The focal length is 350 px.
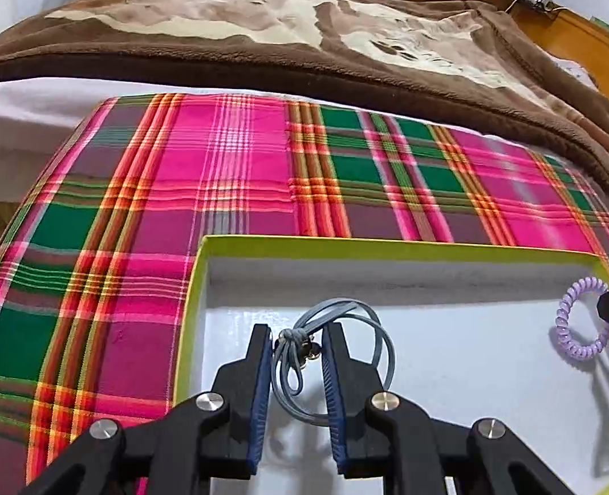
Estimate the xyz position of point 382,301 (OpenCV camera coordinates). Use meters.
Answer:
(0.041, 0.028, 0.179)

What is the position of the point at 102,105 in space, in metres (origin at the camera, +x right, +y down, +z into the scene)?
(-0.188, -0.134, 0.271)

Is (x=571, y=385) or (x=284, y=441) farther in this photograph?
(x=571, y=385)

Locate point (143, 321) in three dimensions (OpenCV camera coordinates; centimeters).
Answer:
(-7.6, 3.5, 15.1)

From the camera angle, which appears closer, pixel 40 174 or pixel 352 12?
pixel 40 174

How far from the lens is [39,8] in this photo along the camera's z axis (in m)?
1.102

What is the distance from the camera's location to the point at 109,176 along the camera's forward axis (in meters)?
0.209

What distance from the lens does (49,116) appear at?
33.2 cm

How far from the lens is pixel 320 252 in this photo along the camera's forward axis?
164mm

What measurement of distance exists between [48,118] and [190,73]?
19.5 centimetres

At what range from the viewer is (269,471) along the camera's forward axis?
0.117 m

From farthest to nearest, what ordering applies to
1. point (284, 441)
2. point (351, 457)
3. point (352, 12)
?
point (352, 12) → point (284, 441) → point (351, 457)

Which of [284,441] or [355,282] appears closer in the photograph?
[284,441]

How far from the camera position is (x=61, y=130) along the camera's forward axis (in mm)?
340

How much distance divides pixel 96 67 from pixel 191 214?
0.351 m

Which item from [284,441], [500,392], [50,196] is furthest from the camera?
[50,196]

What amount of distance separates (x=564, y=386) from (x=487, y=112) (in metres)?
0.430

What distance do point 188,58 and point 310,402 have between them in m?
0.425

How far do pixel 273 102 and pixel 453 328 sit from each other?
0.242 metres

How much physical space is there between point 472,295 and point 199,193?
17.9cm

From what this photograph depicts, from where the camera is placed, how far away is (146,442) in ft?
0.207

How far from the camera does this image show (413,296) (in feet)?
0.603

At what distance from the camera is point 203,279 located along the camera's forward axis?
0.148 meters
